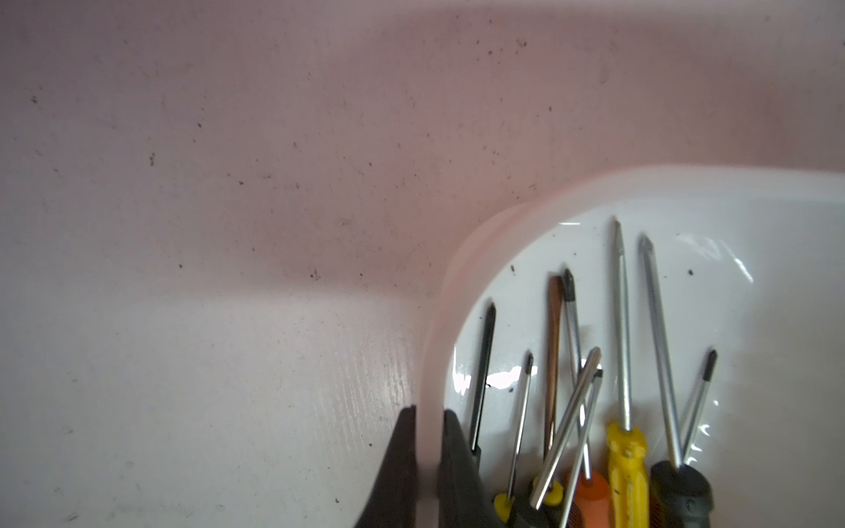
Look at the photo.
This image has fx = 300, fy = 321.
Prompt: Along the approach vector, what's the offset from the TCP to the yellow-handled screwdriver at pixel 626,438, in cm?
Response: 2.5 centimeters

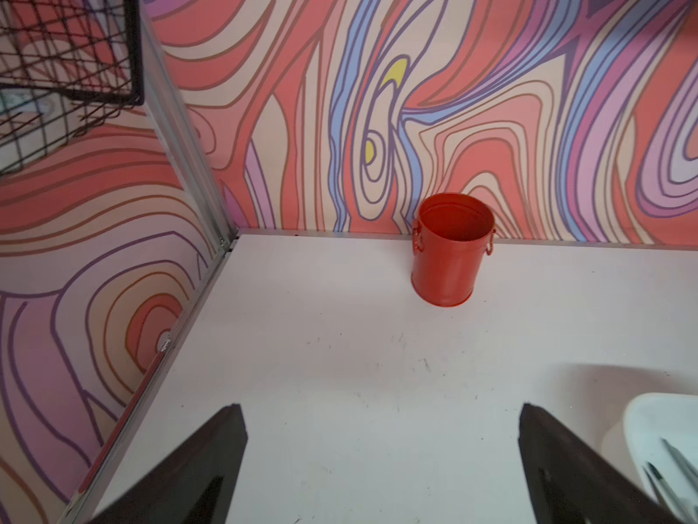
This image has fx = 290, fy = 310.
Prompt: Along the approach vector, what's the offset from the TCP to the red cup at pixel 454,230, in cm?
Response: 32.6 centimeters

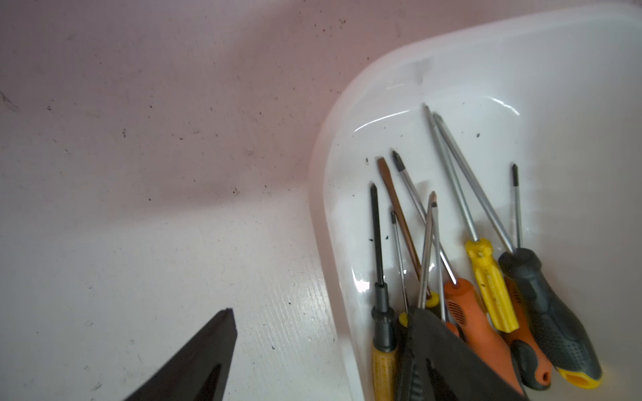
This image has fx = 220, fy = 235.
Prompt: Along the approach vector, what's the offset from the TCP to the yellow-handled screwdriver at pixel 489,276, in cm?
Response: 5.3 centimeters

